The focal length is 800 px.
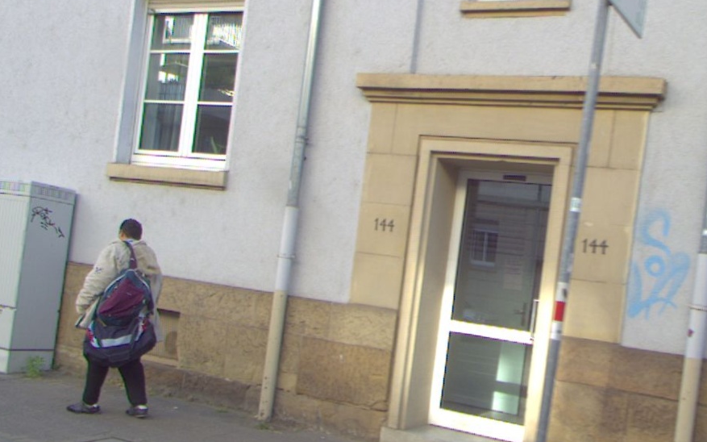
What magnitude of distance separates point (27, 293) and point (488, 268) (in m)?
4.58

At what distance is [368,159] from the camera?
22.7 feet

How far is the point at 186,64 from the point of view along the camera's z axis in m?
9.07

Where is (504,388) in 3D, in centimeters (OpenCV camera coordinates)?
(154, 165, 796)

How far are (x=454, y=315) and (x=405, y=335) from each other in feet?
1.85

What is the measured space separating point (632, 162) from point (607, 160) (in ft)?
0.63

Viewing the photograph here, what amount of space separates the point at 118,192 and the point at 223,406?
8.07 feet

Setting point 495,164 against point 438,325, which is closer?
point 495,164

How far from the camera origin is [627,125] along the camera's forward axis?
5712mm

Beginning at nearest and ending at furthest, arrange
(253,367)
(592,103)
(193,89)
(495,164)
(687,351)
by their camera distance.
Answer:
1. (592,103)
2. (687,351)
3. (495,164)
4. (253,367)
5. (193,89)

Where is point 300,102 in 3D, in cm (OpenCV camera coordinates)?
(-45, -100, 739)

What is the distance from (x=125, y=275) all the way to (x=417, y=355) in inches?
95.5

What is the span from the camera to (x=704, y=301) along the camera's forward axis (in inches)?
203

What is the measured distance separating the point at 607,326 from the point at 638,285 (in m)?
0.37

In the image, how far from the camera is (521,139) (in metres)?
6.15

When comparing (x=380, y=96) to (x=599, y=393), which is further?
(x=380, y=96)

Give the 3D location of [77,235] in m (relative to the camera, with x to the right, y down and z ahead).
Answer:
(-2.80, 0.17, 8.75)

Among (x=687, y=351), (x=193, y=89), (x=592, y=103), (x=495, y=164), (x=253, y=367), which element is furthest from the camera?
(x=193, y=89)

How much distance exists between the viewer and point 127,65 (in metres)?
8.67

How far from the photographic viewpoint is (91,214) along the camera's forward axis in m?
8.65

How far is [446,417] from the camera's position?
22.1 feet

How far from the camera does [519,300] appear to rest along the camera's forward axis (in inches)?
314
